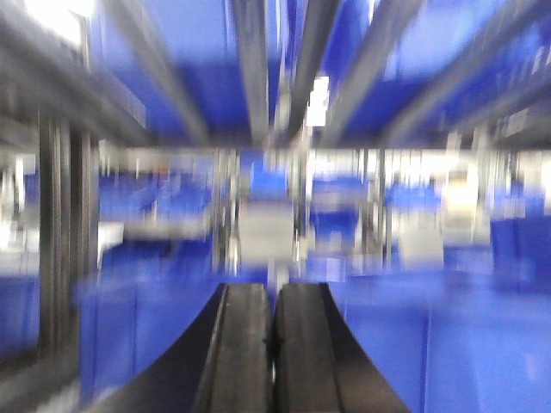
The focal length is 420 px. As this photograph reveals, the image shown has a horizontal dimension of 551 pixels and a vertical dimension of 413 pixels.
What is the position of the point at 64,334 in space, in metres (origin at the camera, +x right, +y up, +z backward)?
(-0.396, -0.291, -0.845)

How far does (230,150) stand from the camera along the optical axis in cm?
99.4

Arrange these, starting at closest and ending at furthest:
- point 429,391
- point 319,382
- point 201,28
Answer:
point 319,382, point 429,391, point 201,28

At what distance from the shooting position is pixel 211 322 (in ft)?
0.30

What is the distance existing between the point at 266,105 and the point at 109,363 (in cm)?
51.7

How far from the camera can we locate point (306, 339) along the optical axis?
0.08 m

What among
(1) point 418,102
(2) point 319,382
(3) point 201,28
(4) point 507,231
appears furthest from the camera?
(4) point 507,231

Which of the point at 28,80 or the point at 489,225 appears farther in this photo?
the point at 489,225

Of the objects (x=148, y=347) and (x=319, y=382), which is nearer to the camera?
(x=319, y=382)

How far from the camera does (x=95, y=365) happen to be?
635 millimetres

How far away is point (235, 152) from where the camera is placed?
3.286 feet

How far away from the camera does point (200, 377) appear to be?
72mm

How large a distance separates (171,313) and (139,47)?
15.15 inches

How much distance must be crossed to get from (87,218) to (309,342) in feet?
3.10

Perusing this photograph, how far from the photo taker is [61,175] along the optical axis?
0.92 metres

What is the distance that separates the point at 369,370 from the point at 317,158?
99.8 cm

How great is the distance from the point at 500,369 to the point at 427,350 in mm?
70

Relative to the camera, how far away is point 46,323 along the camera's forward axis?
0.85 metres

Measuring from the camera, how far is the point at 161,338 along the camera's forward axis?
625 mm

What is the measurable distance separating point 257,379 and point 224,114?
0.85m

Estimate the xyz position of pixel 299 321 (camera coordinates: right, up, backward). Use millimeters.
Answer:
(7, -28, -90)

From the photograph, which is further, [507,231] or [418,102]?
[507,231]

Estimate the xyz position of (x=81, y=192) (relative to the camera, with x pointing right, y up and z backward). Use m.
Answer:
(-0.401, -0.012, -0.934)
